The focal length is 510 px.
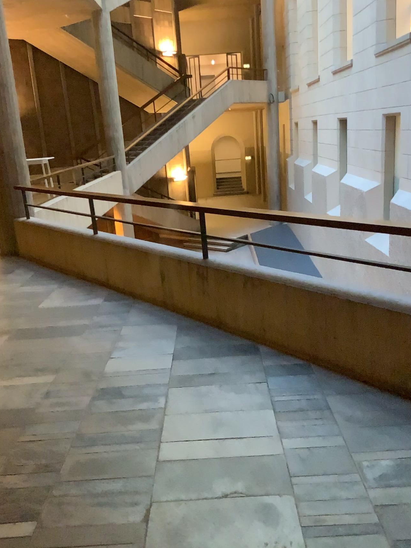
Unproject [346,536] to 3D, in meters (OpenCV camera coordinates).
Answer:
(0.52, 0.97, 1.92)

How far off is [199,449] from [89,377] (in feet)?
3.60

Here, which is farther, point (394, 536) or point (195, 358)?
point (195, 358)

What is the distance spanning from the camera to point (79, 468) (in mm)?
2406

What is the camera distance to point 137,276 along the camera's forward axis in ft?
15.7

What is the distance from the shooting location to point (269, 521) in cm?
201

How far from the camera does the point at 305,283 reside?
3.29 m

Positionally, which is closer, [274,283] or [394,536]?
[394,536]

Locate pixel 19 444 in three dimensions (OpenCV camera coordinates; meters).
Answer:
(-0.94, 0.87, 2.64)

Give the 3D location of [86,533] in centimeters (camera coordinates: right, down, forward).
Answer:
(-46, 101, 203)

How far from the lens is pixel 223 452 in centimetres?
245

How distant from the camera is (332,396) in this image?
2.87m

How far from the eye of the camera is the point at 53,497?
2.24 m

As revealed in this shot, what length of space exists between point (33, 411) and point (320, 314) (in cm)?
180

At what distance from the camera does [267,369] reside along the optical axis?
325cm

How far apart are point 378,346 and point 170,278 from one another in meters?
2.00

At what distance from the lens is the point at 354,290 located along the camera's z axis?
3.06 meters

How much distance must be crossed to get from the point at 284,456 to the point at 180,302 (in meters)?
2.13

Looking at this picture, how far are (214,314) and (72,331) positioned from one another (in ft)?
3.71

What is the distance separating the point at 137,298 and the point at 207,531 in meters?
2.99
